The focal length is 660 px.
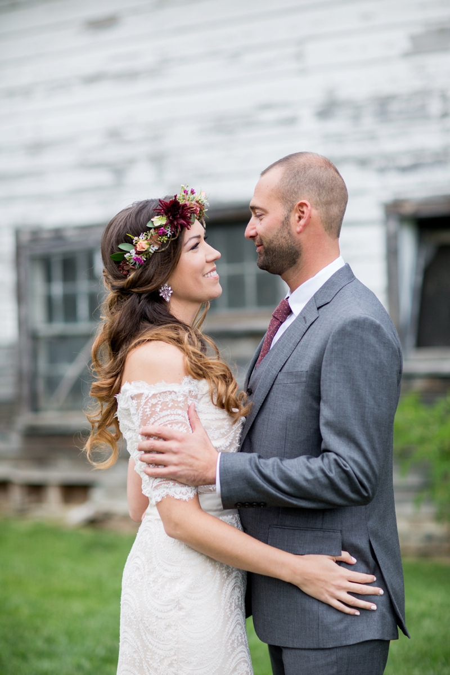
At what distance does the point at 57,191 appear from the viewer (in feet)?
25.0

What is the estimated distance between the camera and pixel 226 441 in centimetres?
239

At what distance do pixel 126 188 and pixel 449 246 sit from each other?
347 centimetres

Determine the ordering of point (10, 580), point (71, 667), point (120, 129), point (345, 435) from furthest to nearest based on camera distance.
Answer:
point (120, 129) > point (10, 580) > point (71, 667) > point (345, 435)

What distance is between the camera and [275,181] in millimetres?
2477

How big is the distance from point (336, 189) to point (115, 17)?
19.3ft

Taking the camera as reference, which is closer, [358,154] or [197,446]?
[197,446]

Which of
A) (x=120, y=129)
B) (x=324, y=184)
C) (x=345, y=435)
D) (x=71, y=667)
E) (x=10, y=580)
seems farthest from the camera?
(x=120, y=129)

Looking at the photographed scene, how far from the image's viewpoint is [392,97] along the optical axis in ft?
20.5

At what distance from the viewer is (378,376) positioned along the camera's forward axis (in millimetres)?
2033

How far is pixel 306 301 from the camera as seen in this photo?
247 centimetres

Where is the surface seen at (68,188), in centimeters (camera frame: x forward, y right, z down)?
(757, -178, -170)

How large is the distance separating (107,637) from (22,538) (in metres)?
2.88

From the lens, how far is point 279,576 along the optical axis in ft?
6.92

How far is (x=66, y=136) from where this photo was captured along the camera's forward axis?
757cm

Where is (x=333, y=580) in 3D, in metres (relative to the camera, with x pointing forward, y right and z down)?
(2.05, 0.34, 0.75)

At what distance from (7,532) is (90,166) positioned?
4.15m

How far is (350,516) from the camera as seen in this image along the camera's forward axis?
2.14 metres

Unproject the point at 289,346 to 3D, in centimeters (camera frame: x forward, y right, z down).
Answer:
(227, 22, 3)

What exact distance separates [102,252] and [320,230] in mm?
875

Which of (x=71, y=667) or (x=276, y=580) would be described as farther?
(x=71, y=667)

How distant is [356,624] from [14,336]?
657cm

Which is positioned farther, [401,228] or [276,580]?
[401,228]
